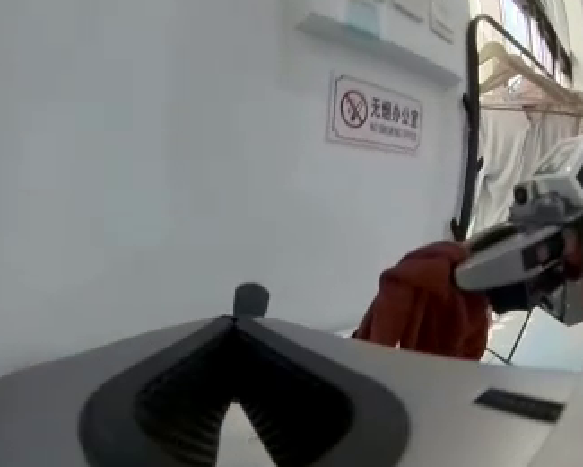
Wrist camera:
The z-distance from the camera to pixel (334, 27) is 0.360 m.
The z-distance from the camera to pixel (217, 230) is 0.385 m.
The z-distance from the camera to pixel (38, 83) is 0.194 m.
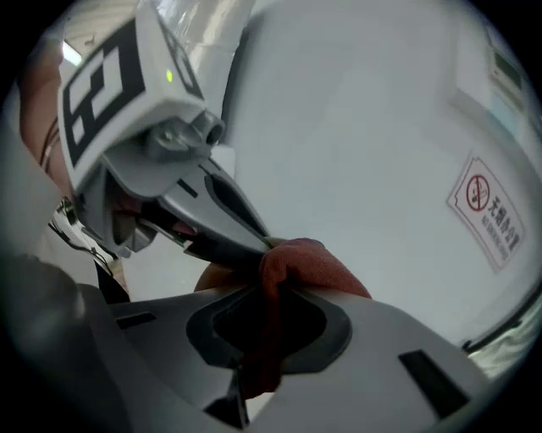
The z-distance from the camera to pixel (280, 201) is 0.375 m.
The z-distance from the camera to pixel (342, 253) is 0.292 m.
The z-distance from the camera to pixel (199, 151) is 0.073 m.
